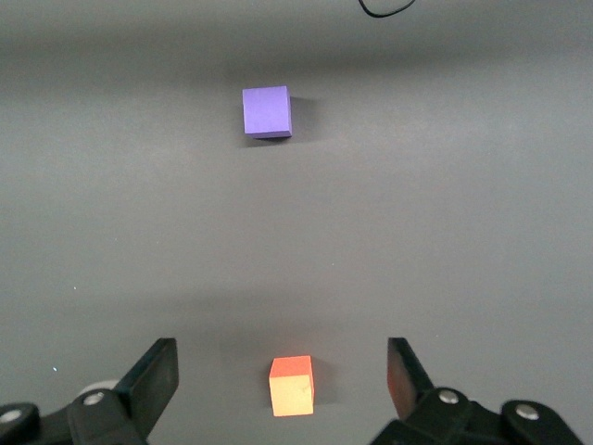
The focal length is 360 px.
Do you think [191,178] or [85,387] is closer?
[191,178]

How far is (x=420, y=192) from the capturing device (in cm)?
54.4

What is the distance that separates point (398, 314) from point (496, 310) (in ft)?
0.496

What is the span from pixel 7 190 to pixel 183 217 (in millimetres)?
296

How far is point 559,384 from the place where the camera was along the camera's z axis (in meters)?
0.565

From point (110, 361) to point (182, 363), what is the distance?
0.124m

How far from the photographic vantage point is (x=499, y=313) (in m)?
0.558

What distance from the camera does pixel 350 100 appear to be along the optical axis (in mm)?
535

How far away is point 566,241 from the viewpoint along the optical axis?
53.9 cm

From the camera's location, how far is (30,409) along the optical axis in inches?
3.96

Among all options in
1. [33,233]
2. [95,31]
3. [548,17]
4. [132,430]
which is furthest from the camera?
[33,233]

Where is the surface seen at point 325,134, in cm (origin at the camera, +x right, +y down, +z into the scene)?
(4.0, -13.5, 54.2)

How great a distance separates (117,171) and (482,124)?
0.565m

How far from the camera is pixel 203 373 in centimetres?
59.7

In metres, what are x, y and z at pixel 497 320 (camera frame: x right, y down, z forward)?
(0.311, 0.151, 0.559)

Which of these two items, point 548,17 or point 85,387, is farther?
point 85,387

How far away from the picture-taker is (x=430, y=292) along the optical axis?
560 mm

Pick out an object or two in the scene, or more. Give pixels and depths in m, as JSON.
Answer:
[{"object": "orange block", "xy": [291, 386], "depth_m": 0.529}, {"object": "purple block", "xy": [267, 111], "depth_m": 0.488}]
